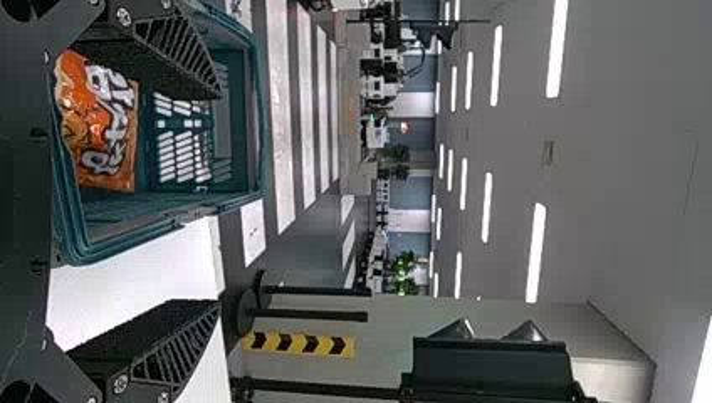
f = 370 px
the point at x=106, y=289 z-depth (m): 0.423
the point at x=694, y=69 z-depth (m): 1.997
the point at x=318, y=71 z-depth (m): 4.793
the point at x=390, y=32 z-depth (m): 9.116
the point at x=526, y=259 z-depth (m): 4.461
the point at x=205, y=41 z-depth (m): 0.421
